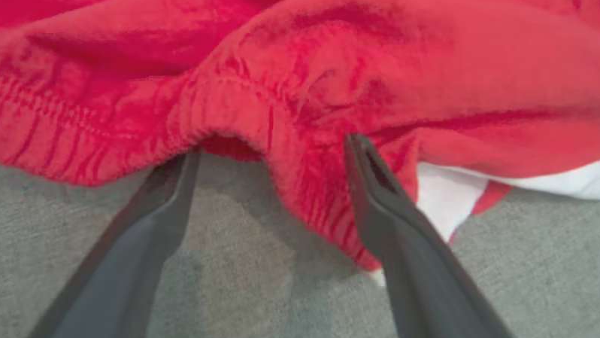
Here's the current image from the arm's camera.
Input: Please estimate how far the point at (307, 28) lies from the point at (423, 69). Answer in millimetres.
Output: 41 millimetres
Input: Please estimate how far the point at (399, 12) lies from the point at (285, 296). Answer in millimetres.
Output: 98 millimetres
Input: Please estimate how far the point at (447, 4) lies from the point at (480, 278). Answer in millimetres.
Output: 99 millimetres
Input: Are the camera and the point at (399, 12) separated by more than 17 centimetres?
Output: no
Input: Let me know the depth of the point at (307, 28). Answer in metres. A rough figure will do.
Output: 0.11 metres
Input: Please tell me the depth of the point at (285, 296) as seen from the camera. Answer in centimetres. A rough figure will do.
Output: 12 centimetres
